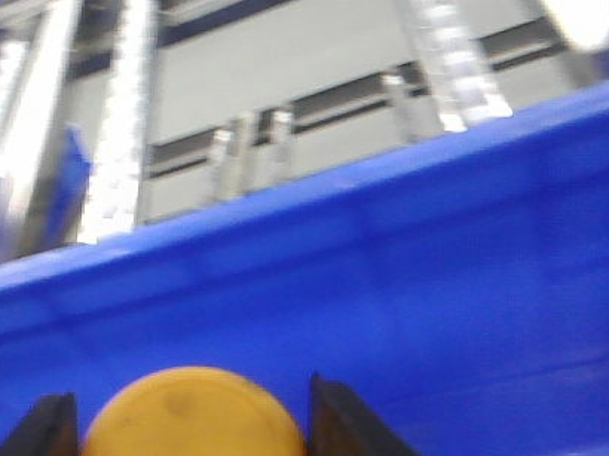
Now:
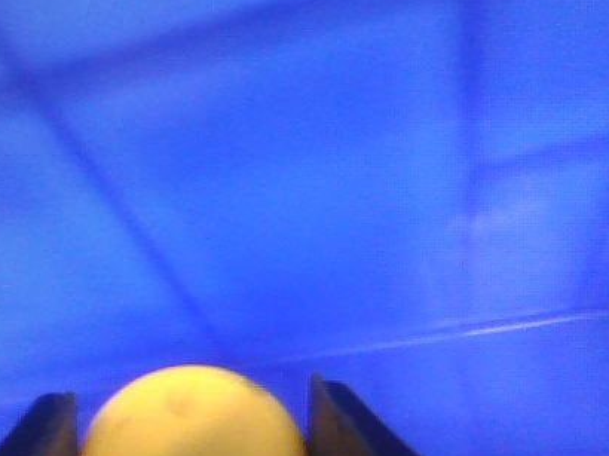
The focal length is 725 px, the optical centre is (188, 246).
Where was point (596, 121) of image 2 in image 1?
[603, 254]
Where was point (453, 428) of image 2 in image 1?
[561, 424]
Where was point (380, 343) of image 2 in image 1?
[514, 382]
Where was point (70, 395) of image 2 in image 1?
on the gripper
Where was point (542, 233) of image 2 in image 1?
[592, 310]
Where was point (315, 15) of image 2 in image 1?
[482, 217]
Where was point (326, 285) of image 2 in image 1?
[483, 341]
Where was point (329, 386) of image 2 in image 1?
on the gripper
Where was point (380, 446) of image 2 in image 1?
on the gripper
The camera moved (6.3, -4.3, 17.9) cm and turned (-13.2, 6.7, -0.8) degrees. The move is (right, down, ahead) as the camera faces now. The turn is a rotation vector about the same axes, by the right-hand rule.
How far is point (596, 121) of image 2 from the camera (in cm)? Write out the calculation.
In image 1: (603, 254)
Lens distortion: small
Corrected for the turn = (603, 254) rotated by (13.2, -6.7, 0.8) degrees = (506, 94)
Shift in x = 506 − 596 = -90 px
Pixels from centre = 506 − 188 = 318 px
Depth = (focal length × move right − pixels from centre × move ahead) / shift = (725 × 6.3 − 318 × 17.9) / (-90) = (4567.5 − 5692.2) / (-90) = -1124.7 / (-90) = 12.5 cm
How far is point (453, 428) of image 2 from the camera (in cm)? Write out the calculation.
In image 1: (561, 424)
Lens distortion: small
Corrected for the turn = (561, 424) rotated by (13.2, -6.7, 0.8) degrees = (449, 253)
Shift in y = 253 − 428 = -175 px
Pixels from centre = 253 − 246 = 7 px
Depth = (focal length × move down − pixels from centre × move ahead) / shift = (725 × (-4.3) − 7 × 17.9) / (-175) = (-3117.5 − 125.3) / (-175) = -3242.8 / (-175) = 18.5 cm
